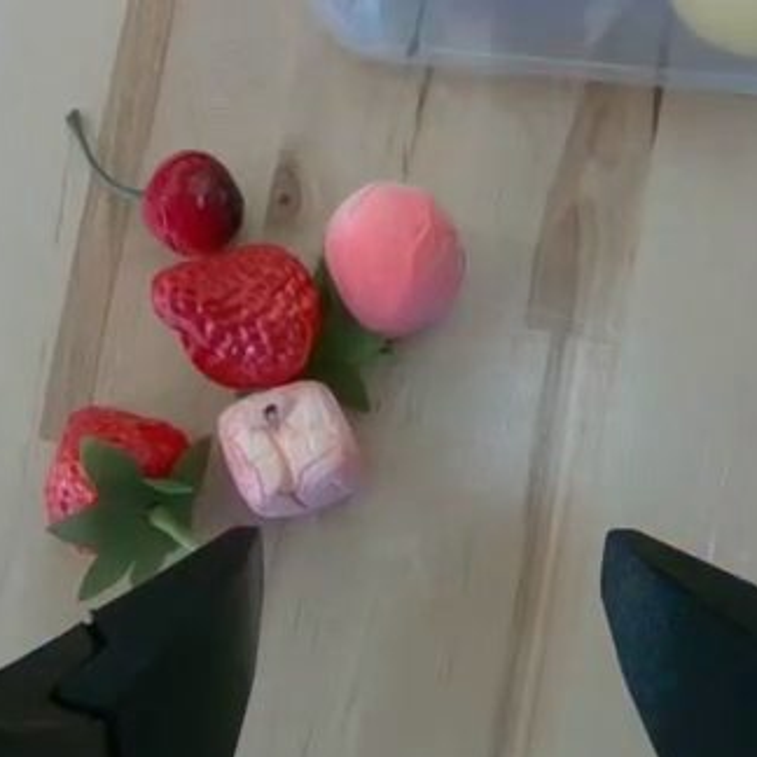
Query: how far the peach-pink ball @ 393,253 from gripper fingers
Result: 71 mm
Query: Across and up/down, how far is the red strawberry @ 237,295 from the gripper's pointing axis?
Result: left by 36 mm; up by 29 mm
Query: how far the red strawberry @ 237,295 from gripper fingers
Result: 71 mm
